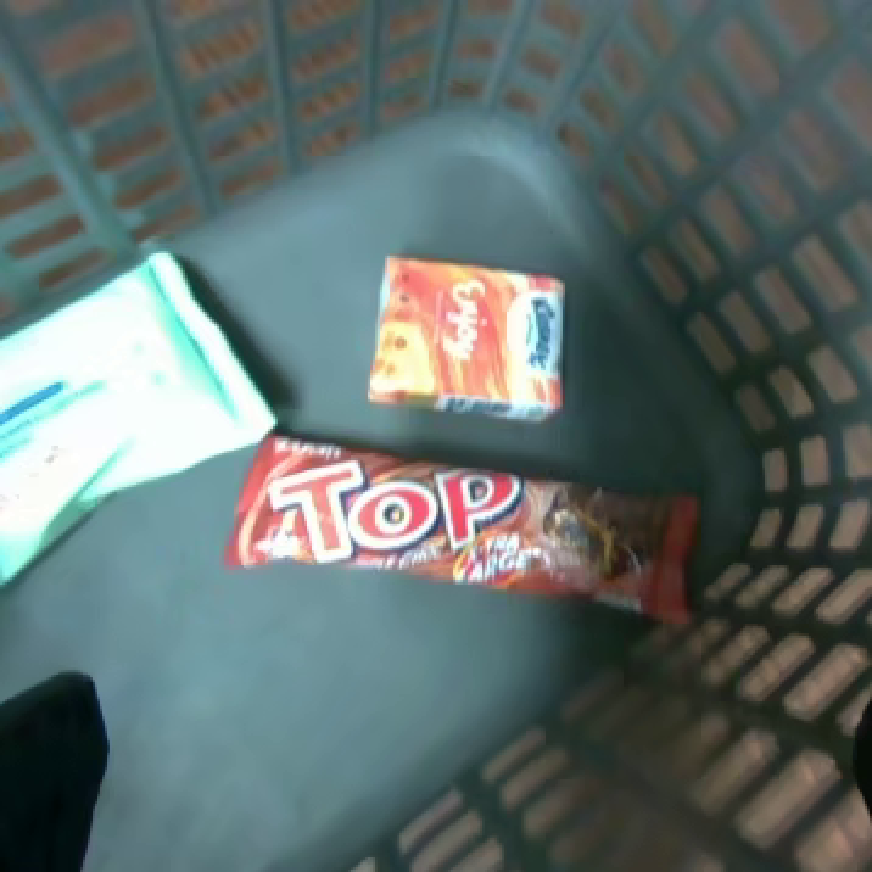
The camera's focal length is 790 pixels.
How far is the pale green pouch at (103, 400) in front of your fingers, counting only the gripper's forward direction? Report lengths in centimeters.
17.6 cm.
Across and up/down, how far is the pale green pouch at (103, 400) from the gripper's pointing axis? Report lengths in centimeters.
12.6 cm left, 3.4 cm down.
